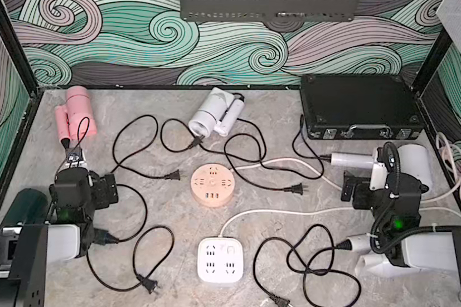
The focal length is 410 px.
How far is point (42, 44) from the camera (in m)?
1.17
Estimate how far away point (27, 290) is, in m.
0.46
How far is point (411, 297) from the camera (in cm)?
84.2
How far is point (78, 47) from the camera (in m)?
1.16
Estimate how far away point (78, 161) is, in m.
0.83
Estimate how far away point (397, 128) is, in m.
1.06
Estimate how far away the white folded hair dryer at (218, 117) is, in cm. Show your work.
Opposite edges: (198, 107), (238, 127)
Real span: about 12.2 cm
Apparent span = sqrt((238 - 198)^2 + (127 - 107)^2) = 45 px
Distance = focal length * real span / apparent span = 410 * 12.2 / 45 = 111.2 cm
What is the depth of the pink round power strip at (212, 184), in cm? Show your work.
Opposite edges: (196, 169), (227, 200)
Real span: about 10.7 cm
Apparent span = sqrt((227 - 196)^2 + (200 - 169)^2) = 44 px
Distance = focal length * real span / apparent span = 410 * 10.7 / 44 = 99.7 cm
